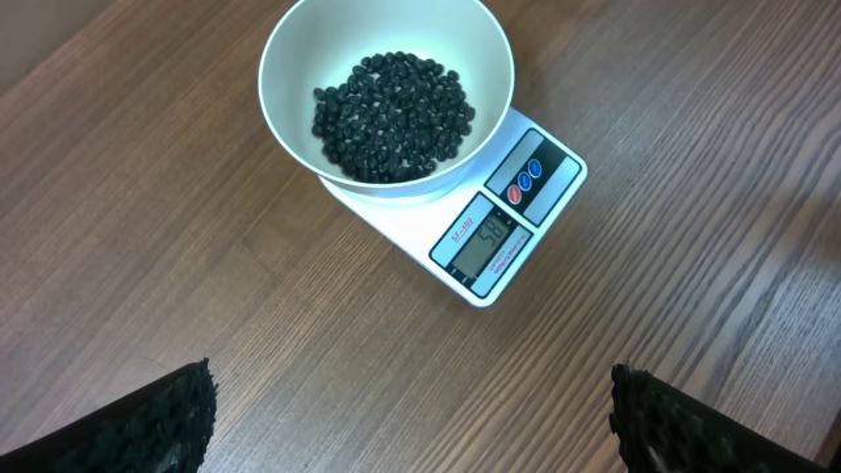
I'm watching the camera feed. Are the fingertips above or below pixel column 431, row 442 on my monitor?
Above.
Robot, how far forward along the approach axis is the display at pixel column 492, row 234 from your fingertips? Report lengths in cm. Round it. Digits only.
23
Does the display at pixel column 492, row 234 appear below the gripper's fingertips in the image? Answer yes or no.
No.
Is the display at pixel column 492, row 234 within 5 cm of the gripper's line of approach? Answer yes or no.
No.
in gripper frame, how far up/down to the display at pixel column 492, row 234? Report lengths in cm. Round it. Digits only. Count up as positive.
-7
